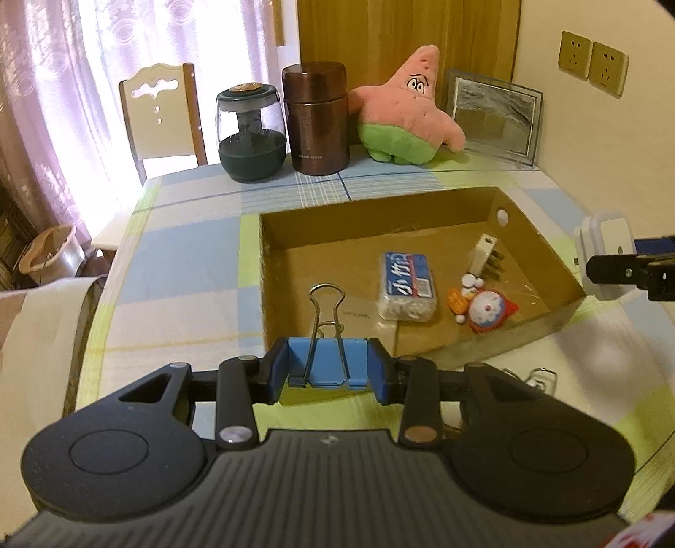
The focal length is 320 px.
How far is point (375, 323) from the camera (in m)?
0.323
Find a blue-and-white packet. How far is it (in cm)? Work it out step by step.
Position in the image: (407, 287)
Opposite edges: (380, 285), (434, 289)
Apparent span = √((434 − 380)² + (289 − 285)²) = 54 px
Physical span ≈ 5.6 cm
Depth = focal length × physical span ÷ apparent span = 320 × 5.6 ÷ 54 = 33.2 cm
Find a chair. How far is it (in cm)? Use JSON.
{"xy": [162, 114], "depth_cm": 99.4}
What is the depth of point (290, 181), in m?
0.545
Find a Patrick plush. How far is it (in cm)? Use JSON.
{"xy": [405, 114], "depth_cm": 48.7}
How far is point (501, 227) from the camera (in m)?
0.410
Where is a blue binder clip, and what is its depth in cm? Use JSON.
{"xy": [326, 363], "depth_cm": 14.2}
